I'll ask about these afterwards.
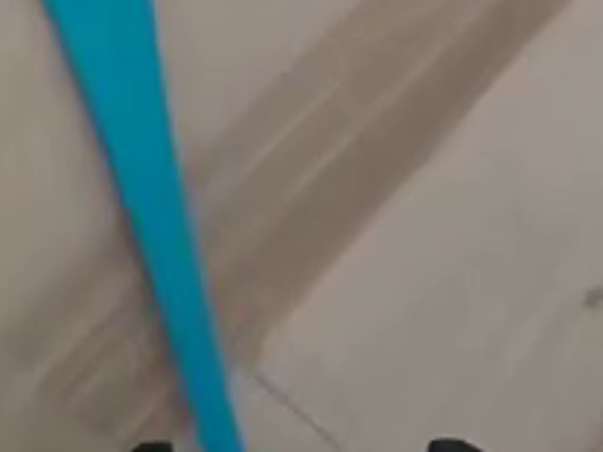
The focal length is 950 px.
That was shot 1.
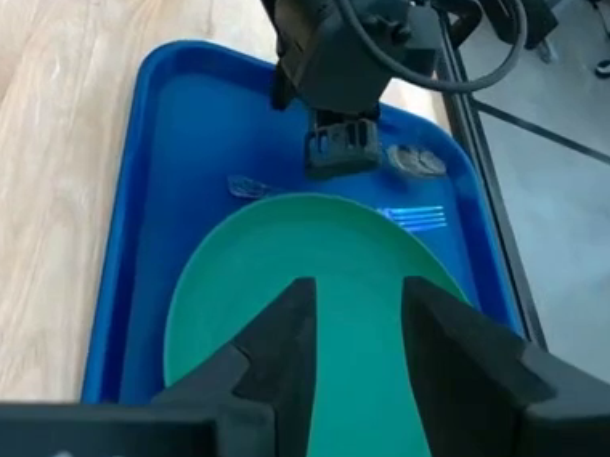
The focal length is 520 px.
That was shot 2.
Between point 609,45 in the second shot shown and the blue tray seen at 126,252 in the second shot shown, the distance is 179.9 inches.
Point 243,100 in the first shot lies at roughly 5.8 inches from the camera.
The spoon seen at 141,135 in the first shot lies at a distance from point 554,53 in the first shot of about 2.7 inches.
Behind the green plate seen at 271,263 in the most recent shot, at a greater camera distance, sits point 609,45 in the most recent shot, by 138.7 inches.
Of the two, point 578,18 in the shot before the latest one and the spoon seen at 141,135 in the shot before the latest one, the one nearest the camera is the spoon seen at 141,135 in the shot before the latest one.
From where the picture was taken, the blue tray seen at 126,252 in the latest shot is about 13.1 inches away.
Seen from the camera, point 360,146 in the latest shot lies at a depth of 14.3 inches.
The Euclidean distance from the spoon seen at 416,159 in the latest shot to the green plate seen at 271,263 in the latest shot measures 8.5 inches.
